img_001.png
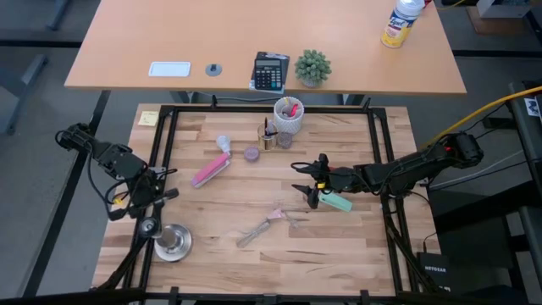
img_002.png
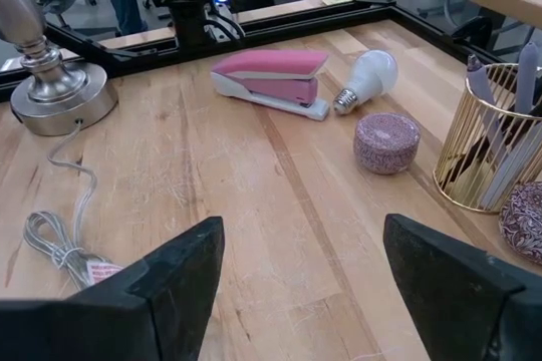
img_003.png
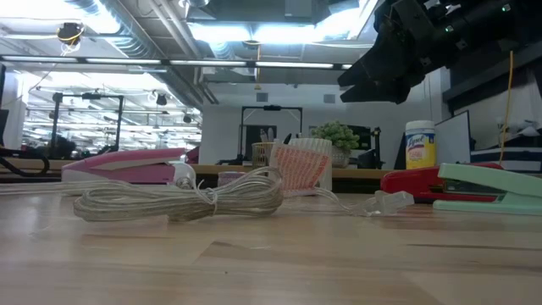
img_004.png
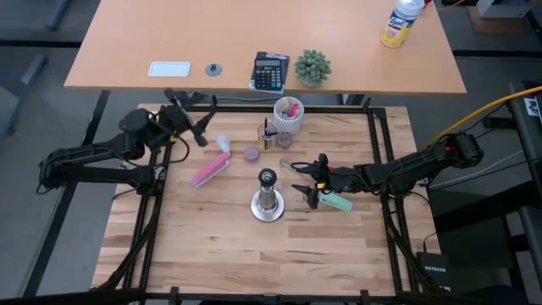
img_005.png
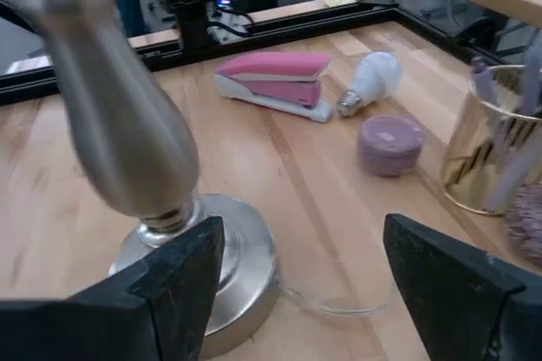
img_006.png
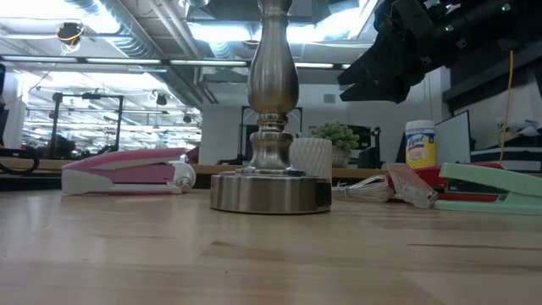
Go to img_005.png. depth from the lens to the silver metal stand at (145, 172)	15.6 centimeters
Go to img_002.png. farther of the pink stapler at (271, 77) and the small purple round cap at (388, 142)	The pink stapler
